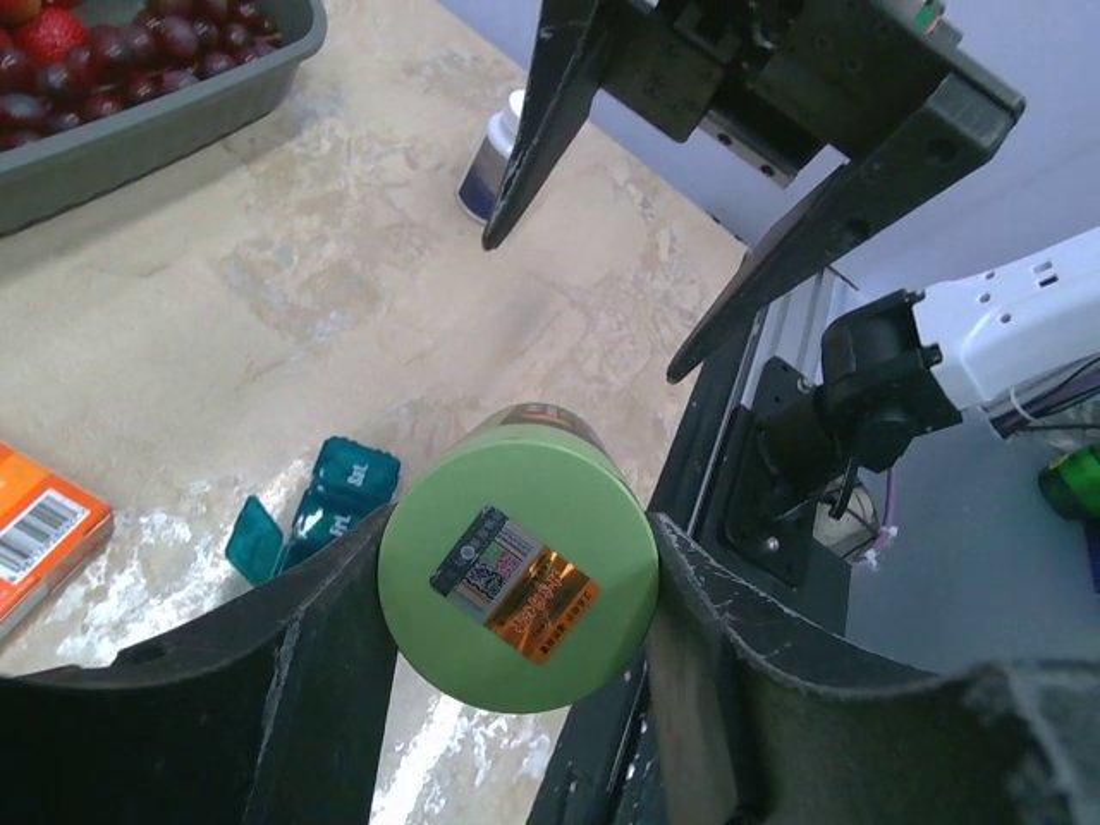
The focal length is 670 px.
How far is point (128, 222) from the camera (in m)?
0.360
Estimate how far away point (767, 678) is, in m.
0.064
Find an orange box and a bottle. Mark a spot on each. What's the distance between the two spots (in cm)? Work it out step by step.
Orange box: pixel (55, 523), depth ≈ 25.8 cm
Bottle: pixel (478, 188), depth ≈ 47.2 cm
Gap in the image plane ≈ 24.6 cm
Depth gap = 47.2 − 25.8 = 21.4 cm
Distance = √(gap in the image plane² + depth gap²) = √(24.6² + 21.4²) = 32.6 cm
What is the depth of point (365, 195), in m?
0.452
